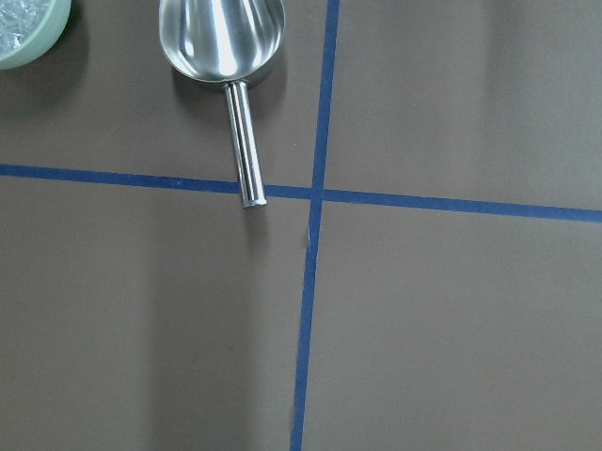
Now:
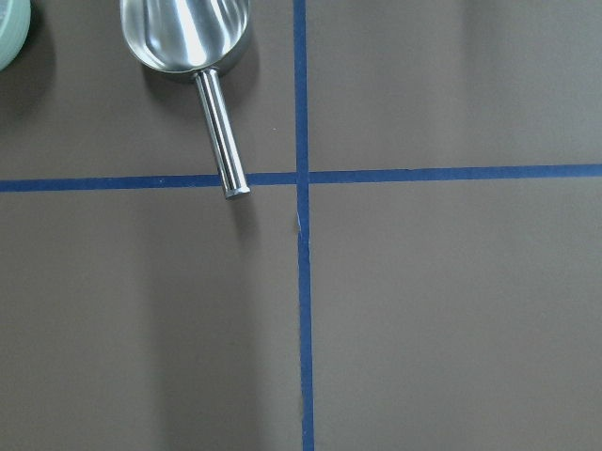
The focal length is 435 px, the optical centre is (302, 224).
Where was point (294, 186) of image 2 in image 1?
[308, 201]
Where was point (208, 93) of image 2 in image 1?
[236, 104]
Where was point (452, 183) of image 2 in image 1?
[462, 215]
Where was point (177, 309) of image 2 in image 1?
[181, 309]
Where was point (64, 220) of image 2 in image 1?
[79, 211]
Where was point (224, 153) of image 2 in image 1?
[245, 164]
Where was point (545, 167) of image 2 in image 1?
[552, 209]
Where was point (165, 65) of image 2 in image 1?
[196, 72]
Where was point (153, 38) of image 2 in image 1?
[188, 44]
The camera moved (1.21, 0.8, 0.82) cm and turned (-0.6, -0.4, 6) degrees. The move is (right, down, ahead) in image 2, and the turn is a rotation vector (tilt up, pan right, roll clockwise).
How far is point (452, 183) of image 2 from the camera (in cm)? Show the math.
Match in image 1: (462, 215)
Lens distortion: small
Corrected for the turn = (462, 215) rotated by (0.6, 0.4, -6) degrees = (463, 194)
Disparity in x = 463 - 452 = 11 px
Pixels from centre = 463 - 302 = 161 px
Depth = (focal length * move right - pixels from centre * move ahead) / disparity = (435 * 1.21 - 161 * 0.82) / 11 = (526.35 - 132.02) / 11 = 394.33 / 11 = 35.8 cm
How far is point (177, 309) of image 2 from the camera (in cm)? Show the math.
Match in image 1: (181, 309)
Lens distortion: small
Corrected for the turn = (181, 309) rotated by (0.6, 0.4, -6) degrees = (194, 316)
Disparity in x = 194 - 177 = 17 px
Pixels from centre = 194 - 302 = -108 px
Depth = (focal length * move right - pixels from centre * move ahead) / disparity = (435 * 1.21 - (-108) * 0.82) / 17 = (526.35 - (-88.56)) / 17 = 614.91 / 17 = 36.2 cm
